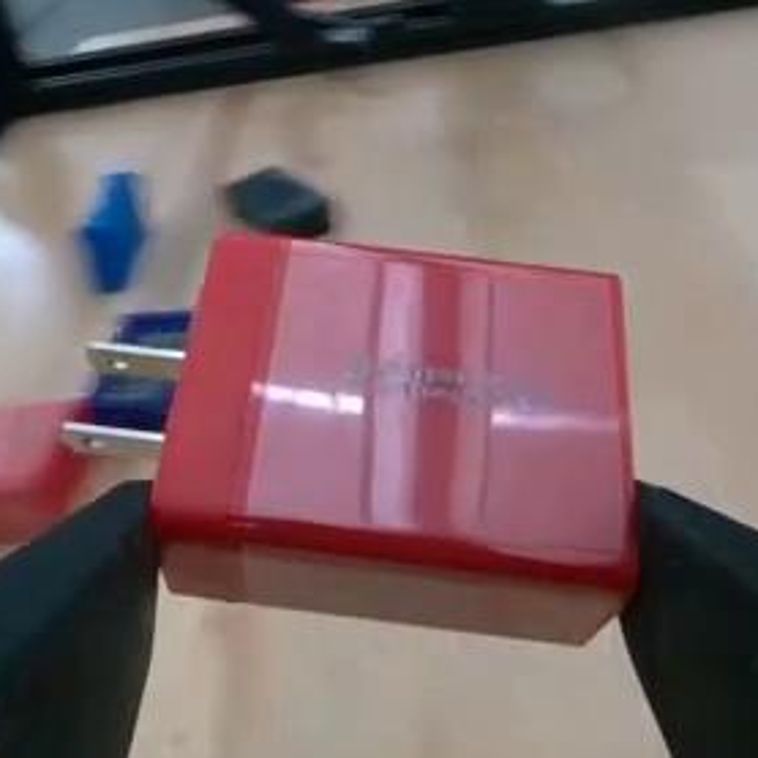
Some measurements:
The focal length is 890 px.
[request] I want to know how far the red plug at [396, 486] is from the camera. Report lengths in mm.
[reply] Maybe 97 millimeters.
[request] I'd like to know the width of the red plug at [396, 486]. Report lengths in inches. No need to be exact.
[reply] I'd put it at 2 inches.
